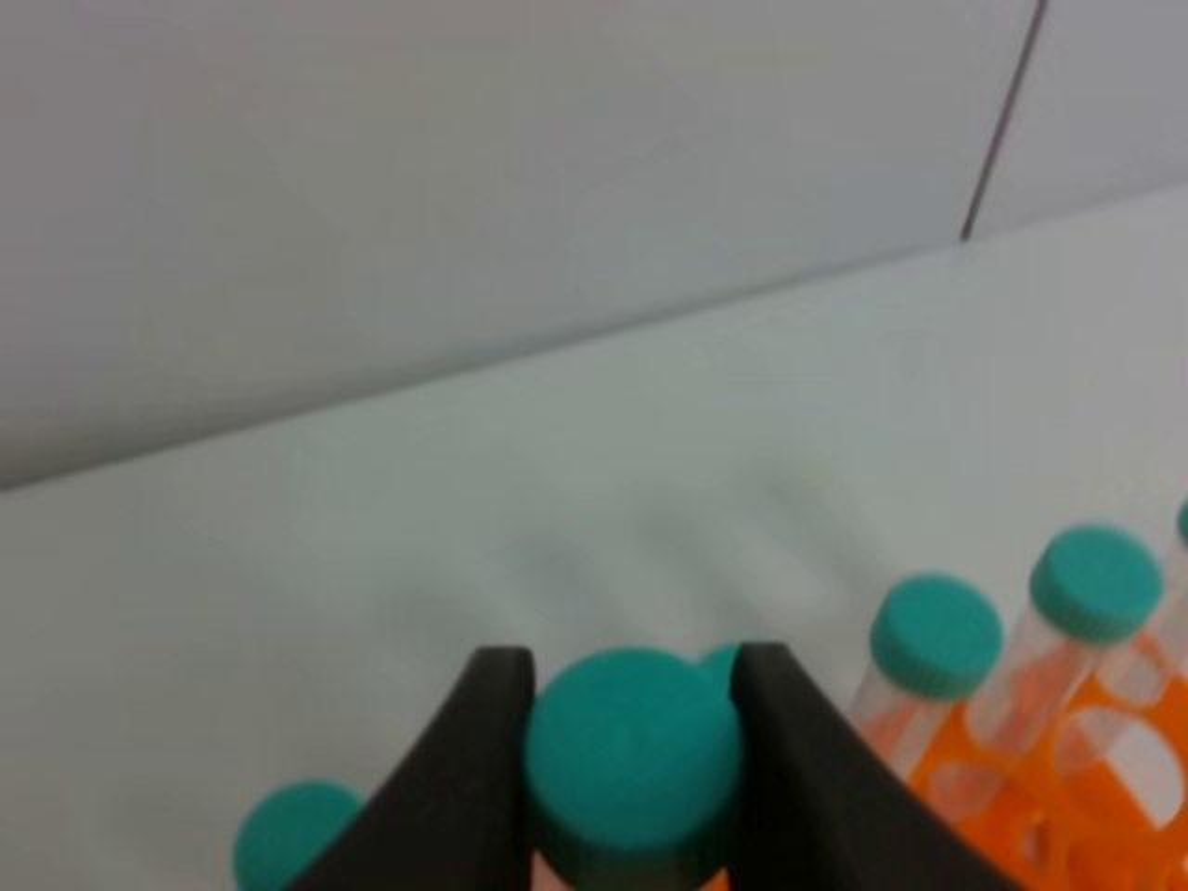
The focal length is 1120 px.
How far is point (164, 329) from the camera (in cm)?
35.7
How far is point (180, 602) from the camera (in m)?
0.334
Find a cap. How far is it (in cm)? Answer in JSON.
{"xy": [633, 747], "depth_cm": 9.7}
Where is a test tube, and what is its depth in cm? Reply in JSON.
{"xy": [934, 632], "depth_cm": 20.0}
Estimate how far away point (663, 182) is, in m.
0.402
